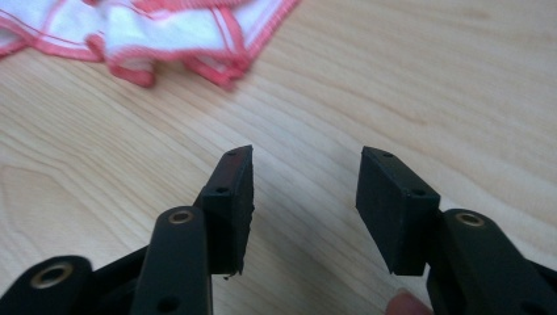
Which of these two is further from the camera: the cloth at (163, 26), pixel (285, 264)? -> the cloth at (163, 26)
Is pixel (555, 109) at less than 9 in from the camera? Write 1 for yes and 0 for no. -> 1
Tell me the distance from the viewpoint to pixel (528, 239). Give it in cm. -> Maybe 10.9 cm.
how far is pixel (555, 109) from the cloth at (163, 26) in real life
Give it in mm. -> My estimate is 200 mm.
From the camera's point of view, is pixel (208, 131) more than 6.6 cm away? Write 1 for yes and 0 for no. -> 1
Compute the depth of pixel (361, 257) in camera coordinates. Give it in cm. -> It's roughly 10.8 cm from the lens.
